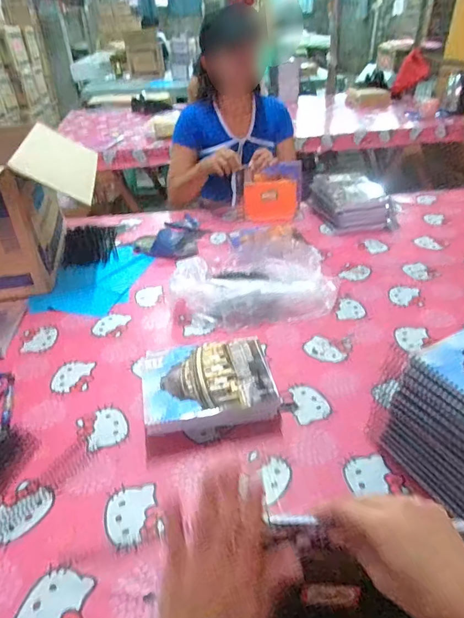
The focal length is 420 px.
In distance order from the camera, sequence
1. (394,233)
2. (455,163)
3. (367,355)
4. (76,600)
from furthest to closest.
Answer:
(455,163) > (394,233) > (367,355) > (76,600)

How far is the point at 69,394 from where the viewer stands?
2.381ft

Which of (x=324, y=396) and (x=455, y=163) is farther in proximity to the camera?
(x=455, y=163)

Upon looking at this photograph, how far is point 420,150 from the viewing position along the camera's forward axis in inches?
96.69

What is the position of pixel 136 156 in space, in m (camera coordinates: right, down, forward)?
(-0.496, -0.797, 2.201)

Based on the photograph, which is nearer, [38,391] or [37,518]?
[37,518]

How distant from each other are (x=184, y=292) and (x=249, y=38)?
923 millimetres

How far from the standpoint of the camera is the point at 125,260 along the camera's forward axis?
1.123 m

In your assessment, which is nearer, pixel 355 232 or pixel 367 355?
pixel 367 355

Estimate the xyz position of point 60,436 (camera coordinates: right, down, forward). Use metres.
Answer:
(-0.263, 0.195, 0.646)

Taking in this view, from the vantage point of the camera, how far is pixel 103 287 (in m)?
1.020

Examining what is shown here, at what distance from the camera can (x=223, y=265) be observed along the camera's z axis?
3.303 ft

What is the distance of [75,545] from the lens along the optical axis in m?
0.512

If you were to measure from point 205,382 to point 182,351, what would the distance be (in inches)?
3.63

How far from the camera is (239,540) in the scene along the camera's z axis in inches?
13.45

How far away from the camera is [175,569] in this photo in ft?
1.129

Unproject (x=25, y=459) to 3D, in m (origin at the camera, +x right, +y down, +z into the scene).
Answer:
(-0.300, 0.218, 0.613)

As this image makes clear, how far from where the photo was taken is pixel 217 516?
13.56 inches

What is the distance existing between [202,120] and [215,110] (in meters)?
0.052

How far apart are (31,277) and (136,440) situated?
21.12 inches

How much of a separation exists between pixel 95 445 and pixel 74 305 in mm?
413

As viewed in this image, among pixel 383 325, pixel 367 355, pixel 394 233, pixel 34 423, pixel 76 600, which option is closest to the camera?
pixel 76 600

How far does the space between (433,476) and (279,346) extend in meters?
0.352
